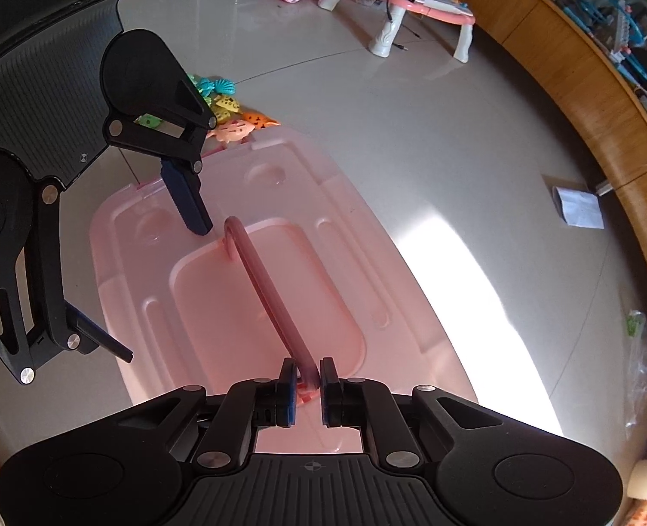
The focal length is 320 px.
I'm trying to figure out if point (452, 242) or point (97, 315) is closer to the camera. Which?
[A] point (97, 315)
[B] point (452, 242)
A
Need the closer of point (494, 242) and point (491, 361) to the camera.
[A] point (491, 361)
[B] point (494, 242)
A
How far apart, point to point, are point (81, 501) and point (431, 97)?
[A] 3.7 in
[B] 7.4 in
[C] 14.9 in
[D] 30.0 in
D
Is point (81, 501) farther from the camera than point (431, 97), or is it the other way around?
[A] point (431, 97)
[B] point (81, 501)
A
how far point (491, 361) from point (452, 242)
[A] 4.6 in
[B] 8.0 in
B
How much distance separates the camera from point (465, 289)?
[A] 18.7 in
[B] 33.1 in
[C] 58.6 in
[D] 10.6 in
A
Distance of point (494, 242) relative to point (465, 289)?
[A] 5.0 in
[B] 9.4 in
A
